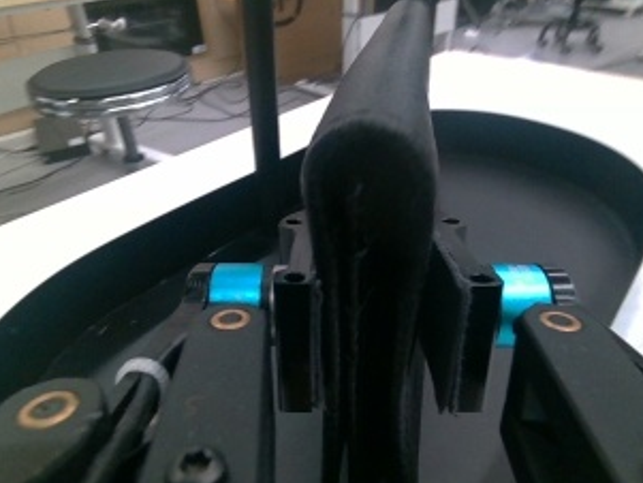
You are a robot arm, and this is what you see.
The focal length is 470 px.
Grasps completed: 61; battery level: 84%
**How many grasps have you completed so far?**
61 grasps

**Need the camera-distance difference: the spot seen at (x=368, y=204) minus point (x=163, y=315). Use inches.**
-4.3

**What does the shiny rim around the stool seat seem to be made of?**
It seems to be made of shiny chrome-like metal.

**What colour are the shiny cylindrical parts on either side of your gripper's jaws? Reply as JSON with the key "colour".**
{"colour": "blue"}

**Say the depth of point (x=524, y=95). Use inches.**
15.5

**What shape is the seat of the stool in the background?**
Round, like a disc

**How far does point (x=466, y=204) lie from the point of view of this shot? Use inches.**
9.7

